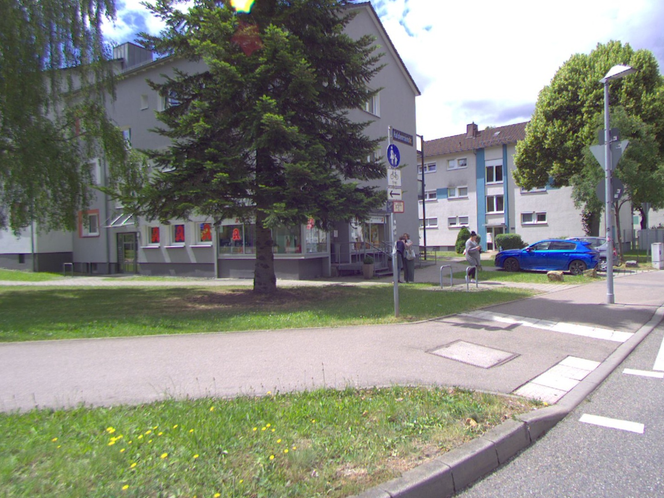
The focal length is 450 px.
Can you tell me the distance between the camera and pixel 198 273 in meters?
20.7

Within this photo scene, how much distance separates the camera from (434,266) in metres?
21.7

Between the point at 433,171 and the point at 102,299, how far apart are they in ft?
117

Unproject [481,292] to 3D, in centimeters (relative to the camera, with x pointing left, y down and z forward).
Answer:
(-381, 107, 1137)

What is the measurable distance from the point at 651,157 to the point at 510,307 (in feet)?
77.1

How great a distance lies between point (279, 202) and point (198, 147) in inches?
115

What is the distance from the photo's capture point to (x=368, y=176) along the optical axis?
41.9ft

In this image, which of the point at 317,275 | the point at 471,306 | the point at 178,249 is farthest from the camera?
the point at 178,249

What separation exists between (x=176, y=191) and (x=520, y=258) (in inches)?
593

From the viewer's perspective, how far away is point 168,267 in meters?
21.9

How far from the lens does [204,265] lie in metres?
20.4

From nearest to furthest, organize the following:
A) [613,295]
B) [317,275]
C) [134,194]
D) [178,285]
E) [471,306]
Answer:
[471,306] → [134,194] → [613,295] → [178,285] → [317,275]

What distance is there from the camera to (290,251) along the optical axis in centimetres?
1783

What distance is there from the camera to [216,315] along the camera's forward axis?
8681 millimetres

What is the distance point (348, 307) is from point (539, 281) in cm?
862

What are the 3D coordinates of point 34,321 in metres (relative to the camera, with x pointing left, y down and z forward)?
(5.28, 1.24, 8.41)

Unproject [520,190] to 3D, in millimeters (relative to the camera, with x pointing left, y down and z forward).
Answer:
(-16052, -4780, 37772)

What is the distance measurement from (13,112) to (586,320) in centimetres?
1483

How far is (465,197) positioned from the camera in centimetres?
4137

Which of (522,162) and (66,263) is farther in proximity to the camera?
(522,162)

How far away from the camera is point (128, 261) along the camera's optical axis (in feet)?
78.5

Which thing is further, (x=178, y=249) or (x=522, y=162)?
(x=522, y=162)

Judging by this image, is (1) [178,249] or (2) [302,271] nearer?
(2) [302,271]
